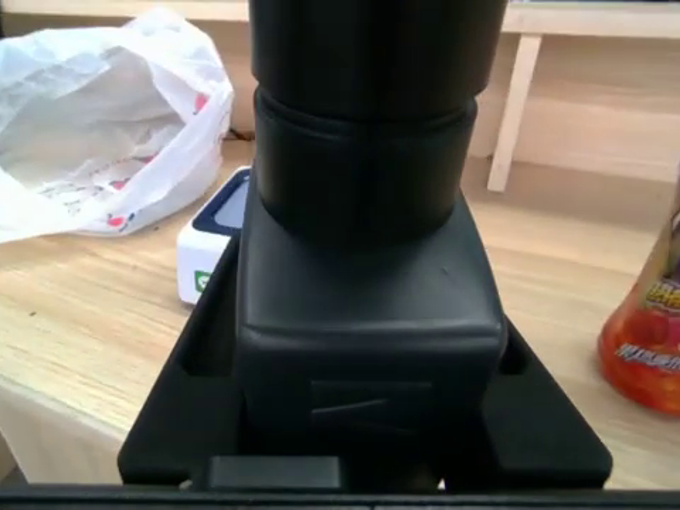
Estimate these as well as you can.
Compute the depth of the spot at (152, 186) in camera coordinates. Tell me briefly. From where the picture was taken, the spot at (152, 186) is about 16.7 in away.
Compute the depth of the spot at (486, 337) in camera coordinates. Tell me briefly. From where the picture was taken, the spot at (486, 337) is about 2.5 in away.
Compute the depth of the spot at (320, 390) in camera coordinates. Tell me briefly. From where the picture was taken, the spot at (320, 390) is about 2.6 in away.
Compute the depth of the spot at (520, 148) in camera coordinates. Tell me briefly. From where the picture was taken, the spot at (520, 148) is about 23.1 in away.
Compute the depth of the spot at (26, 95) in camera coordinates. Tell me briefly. From where the picture was taken, the spot at (26, 95) is about 21.6 in away.
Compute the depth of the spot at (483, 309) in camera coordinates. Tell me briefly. From where the picture was taken, the spot at (483, 309) is about 2.6 in away.
